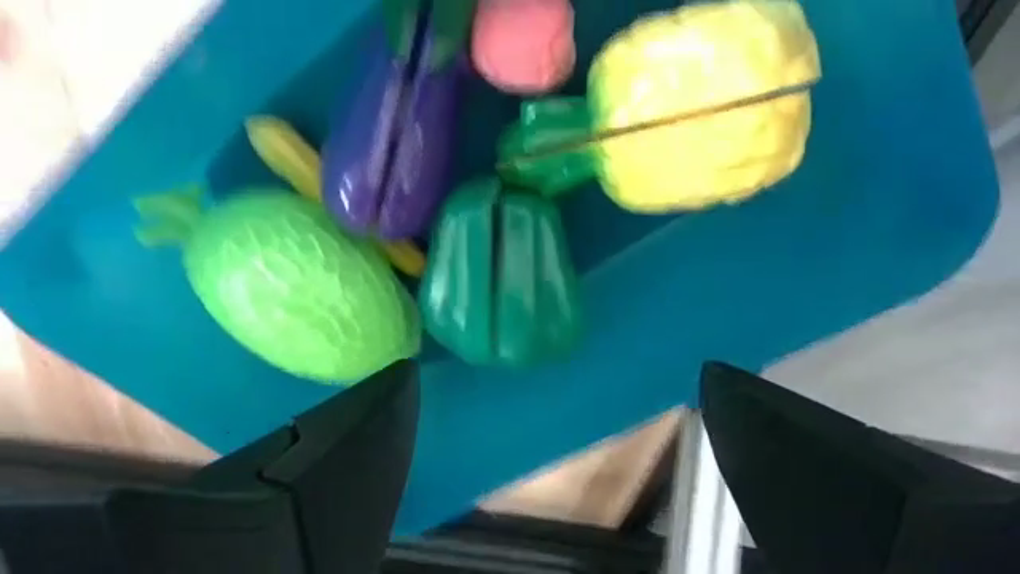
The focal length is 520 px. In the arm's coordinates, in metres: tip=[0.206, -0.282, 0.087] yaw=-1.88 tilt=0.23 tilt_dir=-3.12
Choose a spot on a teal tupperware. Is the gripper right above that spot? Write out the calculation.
Teal tupperware: at (678, 270)
Spot straight below the gripper: (537, 273)
Offset right in the picture ≈ 0.052 m
Offset up in the picture ≈ -0.015 m
Picture right, in the arm's axes = (cos(yaw), sin(yaw)) = (cos(-1.88), sin(-1.88)) = (-0.304, -0.953)
Picture up, in the arm's axes = (-sin(yaw), cos(yaw)) = (0.953, -0.304)
Move = offset right × picture right + offset up × picture up = 0.052 × (-0.304, -0.953) + (-0.015) × (0.953, -0.304) = (-0.030, -0.045) m
New position = tip + move = (0.206, -0.282) + (-0.030, -0.045) = (0.176, -0.327) m
Length of the move = √((-0.030)² + (-0.045)²) = 0.054 m
Lined up (within 0.02 m)? 0.054 ≥ 0.02, so no
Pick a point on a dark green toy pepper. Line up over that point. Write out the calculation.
Dark green toy pepper: at (498, 292)
Spot straight below the gripper: (537, 273)
Offset right in the picture ≈ -0.011 m
Offset up in the picture ≈ -0.005 m
Picture right, in the arm's axes = (cos(yaw), sin(yaw)) = (cos(-1.88), sin(-1.88)) = (-0.304, -0.953)
Picture up, in the arm's axes = (-sin(yaw), cos(yaw)) = (0.953, -0.304)
Move = offset right × picture right + offset up × picture up = -0.011 × (-0.304, -0.953) + (-0.005) × (0.953, -0.304) = (-0.001, 0.012) m
New position = tip + move = (0.206, -0.282) + (-0.001, 0.012) = (0.205, -0.270) m
Length of the move = √((-0.001)² + 0.012²) = 0.012 m
Lined up before the move (within 0.02 m)? 0.012 < 0.02, so yes
